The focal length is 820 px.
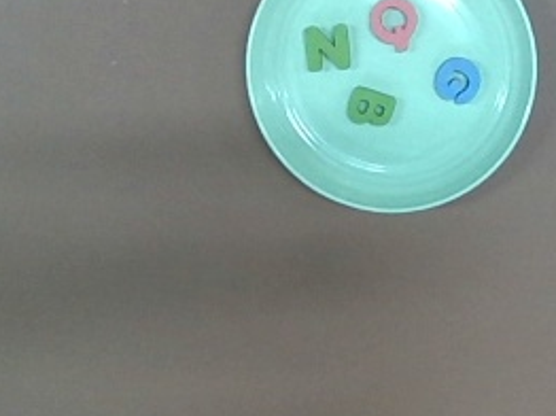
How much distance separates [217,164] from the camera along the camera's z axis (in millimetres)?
615

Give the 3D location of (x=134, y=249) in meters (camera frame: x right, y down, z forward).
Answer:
(-0.103, 0.030, 0.643)

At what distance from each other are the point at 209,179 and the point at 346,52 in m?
0.138

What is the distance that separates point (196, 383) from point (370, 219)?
187 mm

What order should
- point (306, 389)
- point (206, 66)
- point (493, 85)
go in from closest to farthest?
1. point (493, 85)
2. point (206, 66)
3. point (306, 389)

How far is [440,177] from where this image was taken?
0.571 meters

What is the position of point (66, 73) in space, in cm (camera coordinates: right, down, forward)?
(-14.8, -9.8, 62.1)

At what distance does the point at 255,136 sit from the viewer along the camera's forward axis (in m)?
0.605

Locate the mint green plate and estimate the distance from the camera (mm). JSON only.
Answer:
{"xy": [298, 141], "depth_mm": 585}

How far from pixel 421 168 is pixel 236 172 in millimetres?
135

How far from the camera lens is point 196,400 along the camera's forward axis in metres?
0.663

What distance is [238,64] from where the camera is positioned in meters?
0.595

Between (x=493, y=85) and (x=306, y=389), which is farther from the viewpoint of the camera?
(x=306, y=389)

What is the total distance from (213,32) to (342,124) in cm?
11.2

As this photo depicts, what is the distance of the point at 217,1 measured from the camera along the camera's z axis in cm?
58.7

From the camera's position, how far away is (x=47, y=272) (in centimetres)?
66.1

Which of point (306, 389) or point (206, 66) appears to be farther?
point (306, 389)

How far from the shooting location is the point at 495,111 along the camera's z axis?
1.827 ft
